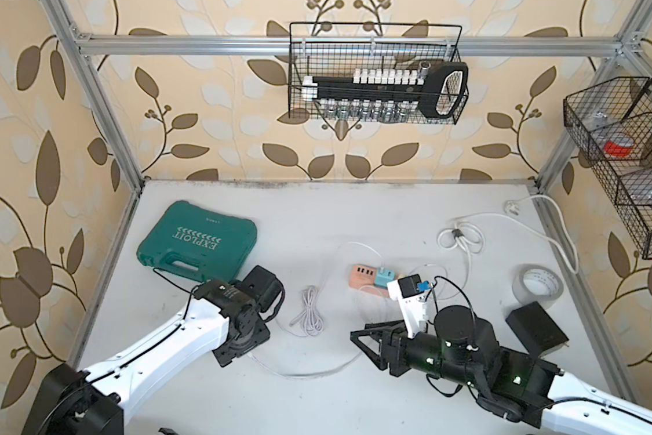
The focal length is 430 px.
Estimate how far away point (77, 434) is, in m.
0.415
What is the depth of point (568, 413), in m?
0.501
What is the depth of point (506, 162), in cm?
120.3
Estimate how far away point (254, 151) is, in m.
1.186
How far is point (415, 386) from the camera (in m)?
0.889
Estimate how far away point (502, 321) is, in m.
0.952
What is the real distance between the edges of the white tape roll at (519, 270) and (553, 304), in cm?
10.3
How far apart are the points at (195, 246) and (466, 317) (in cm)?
68.3
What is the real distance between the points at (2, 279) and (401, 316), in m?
0.688
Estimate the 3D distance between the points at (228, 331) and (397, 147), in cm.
77.1
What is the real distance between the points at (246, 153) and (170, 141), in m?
0.204
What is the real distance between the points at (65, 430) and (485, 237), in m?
0.969
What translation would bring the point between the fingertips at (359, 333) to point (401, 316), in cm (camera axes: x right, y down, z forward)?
5.6, -4.4, -7.5
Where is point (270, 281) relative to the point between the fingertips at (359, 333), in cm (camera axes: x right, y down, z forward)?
-14.6, -9.2, -3.4
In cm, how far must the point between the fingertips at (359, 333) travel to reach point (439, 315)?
18.3
